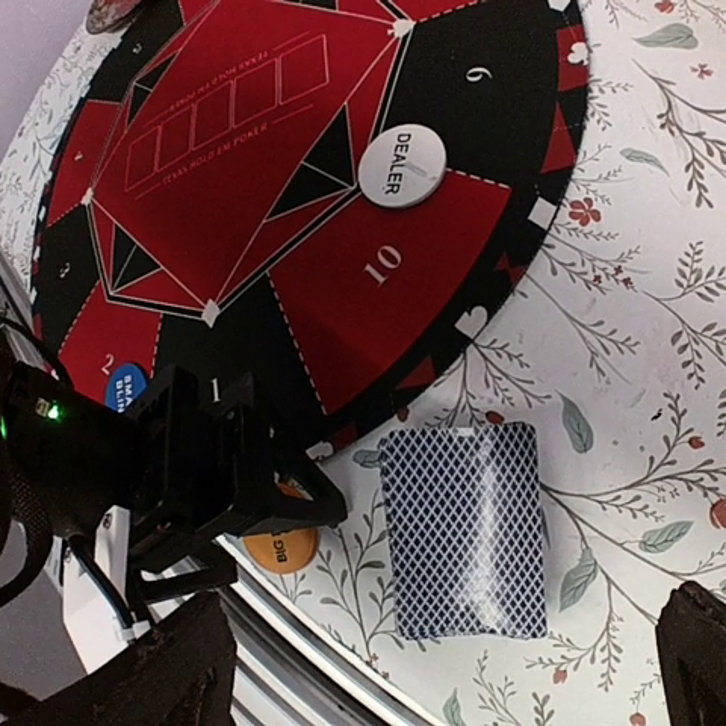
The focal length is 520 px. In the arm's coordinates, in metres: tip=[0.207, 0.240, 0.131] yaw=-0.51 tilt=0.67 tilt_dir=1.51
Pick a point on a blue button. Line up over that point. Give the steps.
Blue button: at (126, 384)
Spot straight below the gripper: (527, 537)
Offset right in the image: about -0.254 m
Offset up in the image: about 0.071 m
Image right, in the arm's axes = (cos(yaw), sin(yaw)) = (cos(-0.51), sin(-0.51)) = (0.873, -0.488)
Image up, in the arm's axes = (-sin(yaw), cos(yaw)) = (0.488, 0.873)
Move = offset right * image right + offset up * image up = -0.254 * (0.873, -0.488) + 0.071 * (0.488, 0.873) = (-0.187, 0.186) m
New position = tip + move = (0.207, 0.240) + (-0.187, 0.186) = (0.020, 0.426) m
Distance to move = sqrt((-0.187)^2 + 0.186^2) = 0.264 m
Lined up before moving (within 0.02 m)? 0.264 >= 0.02, so no
